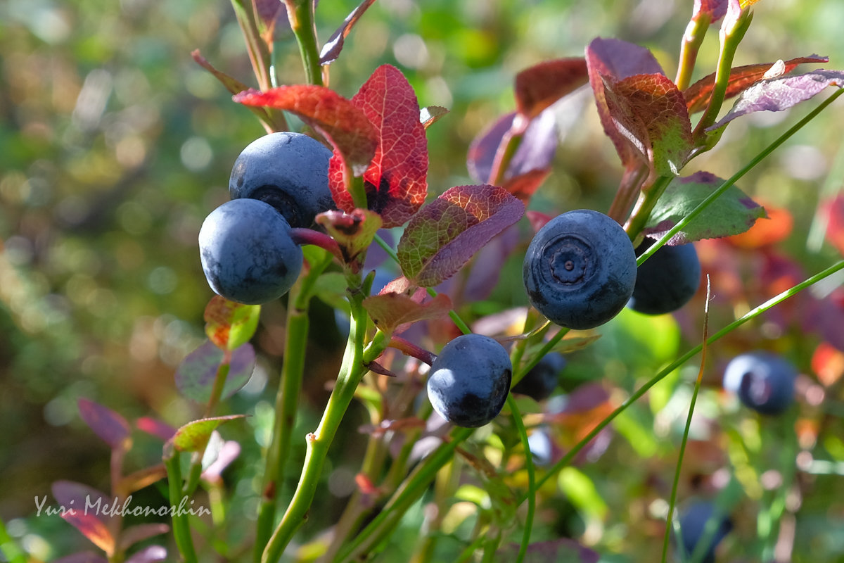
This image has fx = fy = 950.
How far back is the purple veined leaf at (615, 71) relative to the berry cluster at (265, 217), as seen by the camera in cm? Number only.
Answer: 2.4
Could you check if the red leaf at (391, 149) is closer to the camera than 2.8 centimeters? Write 1 for yes and 0 for no.
Answer: 0
If I'm looking through this camera, how far away is the green leaf at (709, 220) in cm? Number only.
Answer: 7.8
Depth to the point at (672, 129), please. In cm, please. Number only.
Answer: 7.1
How far away does the blueberry at (579, 269) sit from the point where this was shot in cm? Number only.
Answer: 6.9
What is the distance between the camera and the point at (583, 276) in cm? Number only.
Answer: 6.9
